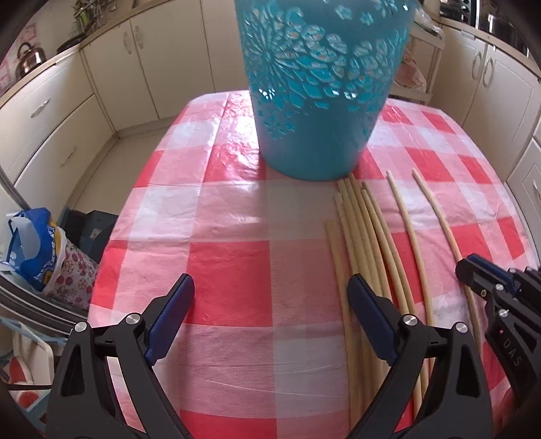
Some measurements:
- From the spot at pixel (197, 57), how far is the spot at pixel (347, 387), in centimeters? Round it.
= 112
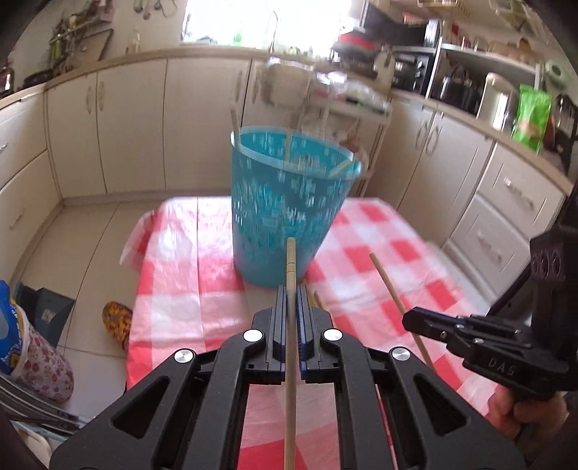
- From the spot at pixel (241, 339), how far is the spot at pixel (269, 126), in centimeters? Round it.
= 103
